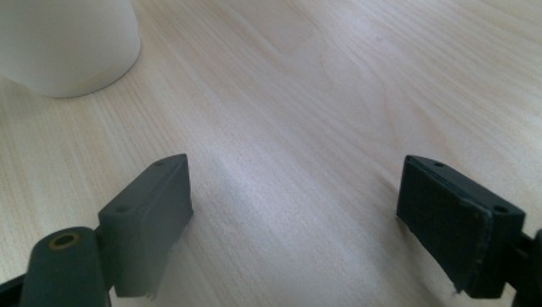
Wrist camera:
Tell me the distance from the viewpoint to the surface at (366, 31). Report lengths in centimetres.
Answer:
15.3
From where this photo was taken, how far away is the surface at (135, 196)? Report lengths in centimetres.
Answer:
6.5
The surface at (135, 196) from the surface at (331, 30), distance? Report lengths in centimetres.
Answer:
13.4
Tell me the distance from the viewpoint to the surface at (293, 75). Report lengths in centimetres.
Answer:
13.8
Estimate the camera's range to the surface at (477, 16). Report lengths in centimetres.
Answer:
16.0
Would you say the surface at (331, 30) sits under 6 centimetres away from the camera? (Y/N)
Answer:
N
